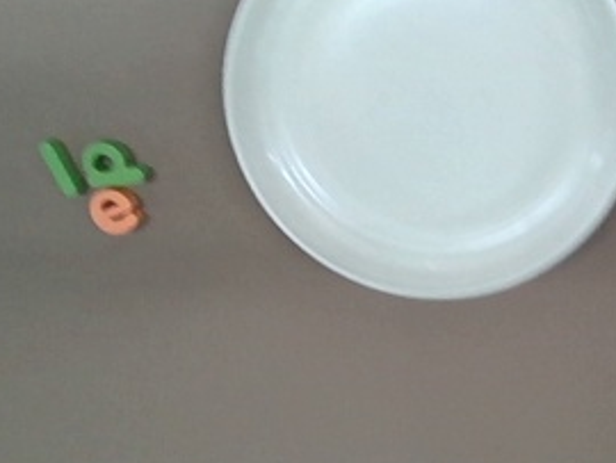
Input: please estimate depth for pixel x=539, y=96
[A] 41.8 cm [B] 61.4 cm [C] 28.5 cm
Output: [A] 41.8 cm
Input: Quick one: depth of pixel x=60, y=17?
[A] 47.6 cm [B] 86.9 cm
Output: [A] 47.6 cm
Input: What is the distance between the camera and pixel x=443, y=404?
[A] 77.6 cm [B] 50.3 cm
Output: [B] 50.3 cm
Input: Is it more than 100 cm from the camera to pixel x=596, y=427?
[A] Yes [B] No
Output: [B] No
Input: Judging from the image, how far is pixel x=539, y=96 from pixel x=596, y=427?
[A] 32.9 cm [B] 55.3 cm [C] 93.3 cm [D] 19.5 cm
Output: [D] 19.5 cm
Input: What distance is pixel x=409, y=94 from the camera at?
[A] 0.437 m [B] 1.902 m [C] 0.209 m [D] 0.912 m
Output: [A] 0.437 m
